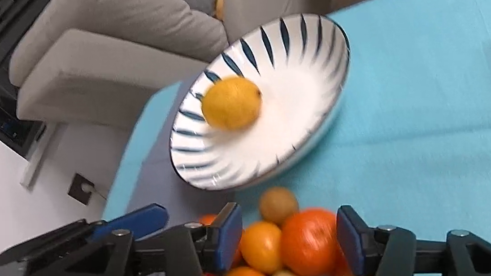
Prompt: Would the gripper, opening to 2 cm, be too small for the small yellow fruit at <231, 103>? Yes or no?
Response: yes

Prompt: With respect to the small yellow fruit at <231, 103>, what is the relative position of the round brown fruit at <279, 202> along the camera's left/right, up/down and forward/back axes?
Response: 4 cm right / 7 cm down / 6 cm back

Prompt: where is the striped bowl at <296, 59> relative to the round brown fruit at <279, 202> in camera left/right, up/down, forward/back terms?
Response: 1 cm right / 11 cm up / 10 cm forward

